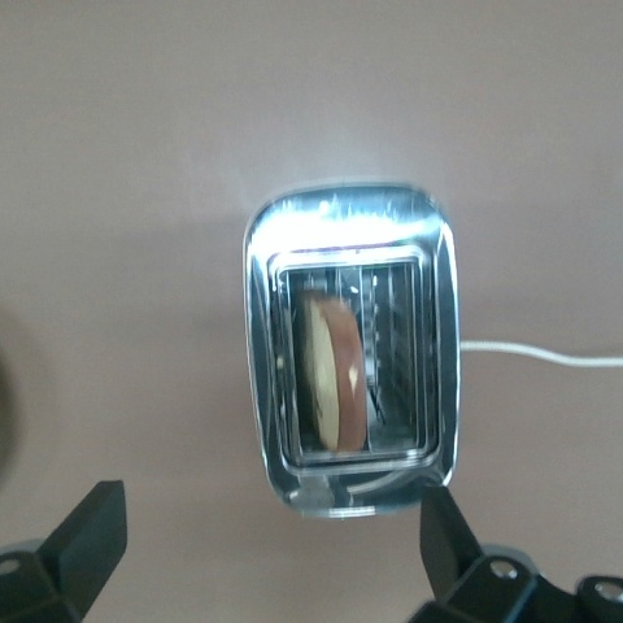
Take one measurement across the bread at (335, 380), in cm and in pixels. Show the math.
Actual size ~ 10.6 cm
Endpoints: (327, 295), (342, 450)
Size in the image = sqrt((342 - 327)**2 + (450 - 295)**2) = 156 px
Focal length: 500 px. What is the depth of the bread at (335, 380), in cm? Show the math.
Depth = focal length * actual size / size in the image = 500 * 10.6 / 156 = 34.0 cm
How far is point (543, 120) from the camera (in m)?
0.516
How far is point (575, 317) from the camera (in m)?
0.548
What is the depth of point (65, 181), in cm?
52.1
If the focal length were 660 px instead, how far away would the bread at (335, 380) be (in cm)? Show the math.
Depth = focal length * actual size / size in the image = 660 * 10.6 / 156 = 44.8 cm
